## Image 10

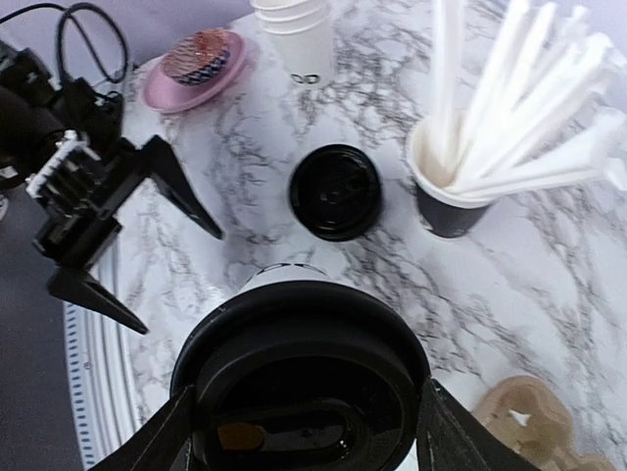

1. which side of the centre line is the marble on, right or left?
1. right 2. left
1
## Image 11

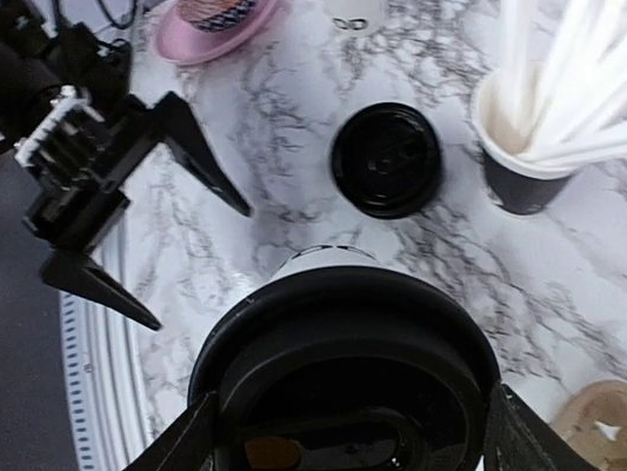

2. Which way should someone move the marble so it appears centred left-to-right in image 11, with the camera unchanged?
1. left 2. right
1
